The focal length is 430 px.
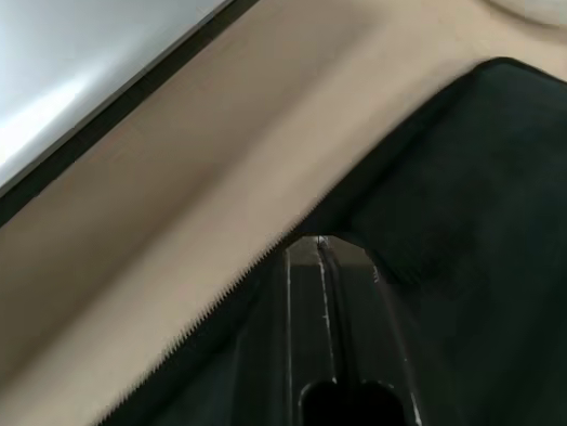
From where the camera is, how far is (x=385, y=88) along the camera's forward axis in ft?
0.71

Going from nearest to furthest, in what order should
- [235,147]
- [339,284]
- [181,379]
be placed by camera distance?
1. [339,284]
2. [181,379]
3. [235,147]

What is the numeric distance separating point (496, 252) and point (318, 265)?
10.3 centimetres

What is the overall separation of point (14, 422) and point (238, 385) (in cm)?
11.8

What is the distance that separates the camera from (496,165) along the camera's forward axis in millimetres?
173

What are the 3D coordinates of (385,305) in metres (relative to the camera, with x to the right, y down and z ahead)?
(0.017, 0.015, 0.068)

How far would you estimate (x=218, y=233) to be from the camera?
17.2cm

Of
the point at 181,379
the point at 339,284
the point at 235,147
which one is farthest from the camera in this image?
the point at 235,147

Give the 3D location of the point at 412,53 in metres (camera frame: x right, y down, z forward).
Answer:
(0.071, -0.087, 0.230)

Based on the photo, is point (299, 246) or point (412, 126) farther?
point (412, 126)

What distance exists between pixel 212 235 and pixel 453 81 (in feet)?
0.46

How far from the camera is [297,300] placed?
2.71 inches

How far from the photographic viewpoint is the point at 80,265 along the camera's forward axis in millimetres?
157

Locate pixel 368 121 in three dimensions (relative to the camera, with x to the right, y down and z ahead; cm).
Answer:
(4.2, -4.4, 20.6)

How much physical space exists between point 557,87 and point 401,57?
76 millimetres

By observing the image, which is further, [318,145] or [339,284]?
[318,145]

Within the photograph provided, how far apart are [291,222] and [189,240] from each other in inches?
1.65

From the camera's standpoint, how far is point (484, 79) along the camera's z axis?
7.87 inches

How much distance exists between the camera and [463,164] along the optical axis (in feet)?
0.57

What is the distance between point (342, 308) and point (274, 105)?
0.490ft

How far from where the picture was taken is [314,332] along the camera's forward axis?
0.06 meters

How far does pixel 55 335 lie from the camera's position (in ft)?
0.48

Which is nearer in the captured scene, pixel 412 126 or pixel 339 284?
pixel 339 284
